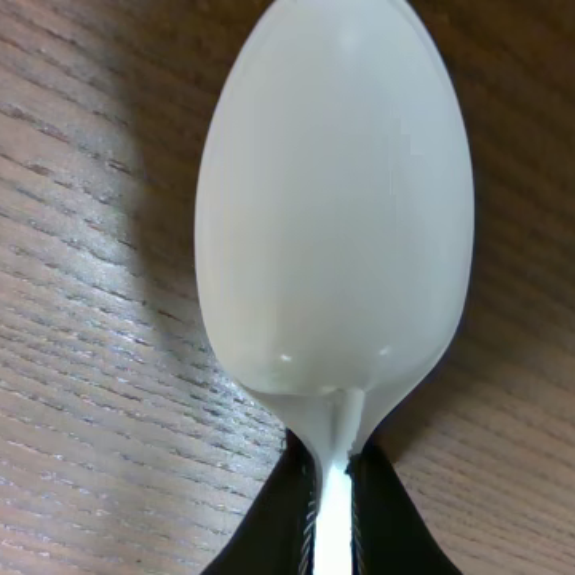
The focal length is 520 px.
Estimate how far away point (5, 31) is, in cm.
5.7
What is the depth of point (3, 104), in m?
0.061
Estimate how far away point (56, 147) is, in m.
0.064
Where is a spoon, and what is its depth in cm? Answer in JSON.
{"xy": [334, 205], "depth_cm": 6.7}
